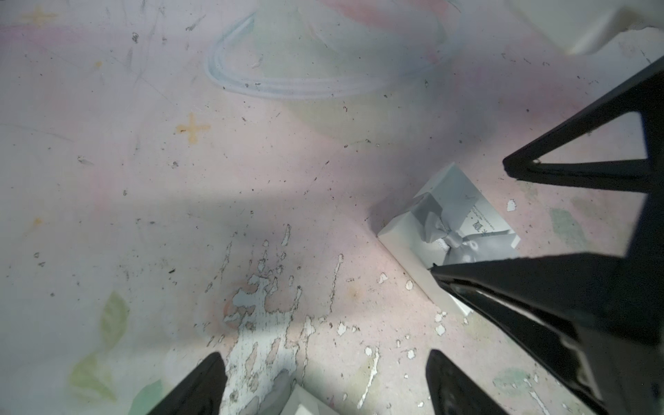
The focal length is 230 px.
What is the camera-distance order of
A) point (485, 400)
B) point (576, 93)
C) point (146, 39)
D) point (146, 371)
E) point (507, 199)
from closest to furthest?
point (485, 400), point (146, 371), point (146, 39), point (507, 199), point (576, 93)

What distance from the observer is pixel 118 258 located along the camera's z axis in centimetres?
15.3

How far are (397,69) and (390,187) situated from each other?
0.112m

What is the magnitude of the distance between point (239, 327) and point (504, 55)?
1.176 ft

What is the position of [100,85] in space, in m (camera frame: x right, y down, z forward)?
(-0.164, -0.094, 0.170)

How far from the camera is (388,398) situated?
16.9 centimetres

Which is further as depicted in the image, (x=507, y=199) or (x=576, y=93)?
(x=576, y=93)

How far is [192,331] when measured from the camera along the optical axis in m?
0.154

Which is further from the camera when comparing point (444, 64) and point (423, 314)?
point (444, 64)

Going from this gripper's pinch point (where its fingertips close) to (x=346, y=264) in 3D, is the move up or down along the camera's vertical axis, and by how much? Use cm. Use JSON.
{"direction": "up", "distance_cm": 2.0}

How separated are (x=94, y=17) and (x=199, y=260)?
0.194m

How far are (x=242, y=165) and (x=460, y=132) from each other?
201mm

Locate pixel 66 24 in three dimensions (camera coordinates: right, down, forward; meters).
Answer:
(-0.191, -0.139, 0.174)

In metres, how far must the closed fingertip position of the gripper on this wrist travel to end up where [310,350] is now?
0.078

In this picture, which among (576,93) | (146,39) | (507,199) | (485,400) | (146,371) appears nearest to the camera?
(485,400)

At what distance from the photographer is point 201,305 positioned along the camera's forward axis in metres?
0.157

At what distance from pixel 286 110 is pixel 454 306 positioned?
198mm

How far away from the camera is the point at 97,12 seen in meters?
0.179

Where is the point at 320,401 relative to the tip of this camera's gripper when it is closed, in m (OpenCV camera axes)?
(-0.003, 0.065, 0.065)

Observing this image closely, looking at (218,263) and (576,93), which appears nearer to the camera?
(218,263)

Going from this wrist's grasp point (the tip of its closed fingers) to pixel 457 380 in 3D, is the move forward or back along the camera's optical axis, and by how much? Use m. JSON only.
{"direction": "back", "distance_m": 0.022}

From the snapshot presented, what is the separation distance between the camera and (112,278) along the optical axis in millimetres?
151

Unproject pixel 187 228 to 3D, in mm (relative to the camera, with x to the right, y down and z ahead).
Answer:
(-96, 4, 164)

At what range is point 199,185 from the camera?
0.170 meters

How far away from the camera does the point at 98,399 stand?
0.139m

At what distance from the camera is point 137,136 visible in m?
0.168

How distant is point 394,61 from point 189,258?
0.239 m
